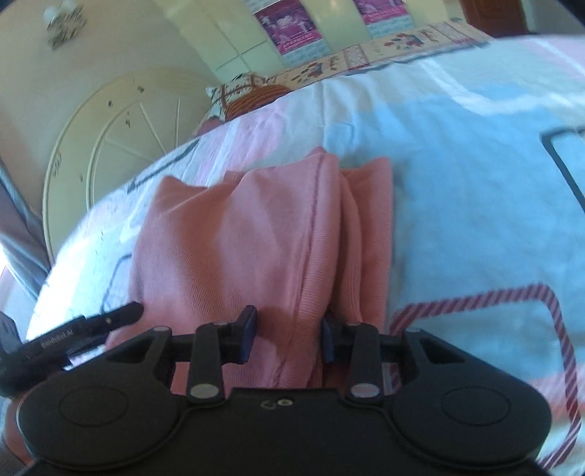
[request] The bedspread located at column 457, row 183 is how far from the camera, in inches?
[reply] Close to 6.4 inches.
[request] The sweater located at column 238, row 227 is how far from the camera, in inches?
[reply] Close to 7.3 inches.
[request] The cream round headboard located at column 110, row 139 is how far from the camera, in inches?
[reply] Close to 42.4 inches.
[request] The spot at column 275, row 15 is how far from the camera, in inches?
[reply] Close to 60.8 inches.
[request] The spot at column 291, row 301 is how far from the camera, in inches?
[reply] Close to 5.1 inches.
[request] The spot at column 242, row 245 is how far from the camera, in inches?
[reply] Close to 6.9 inches.
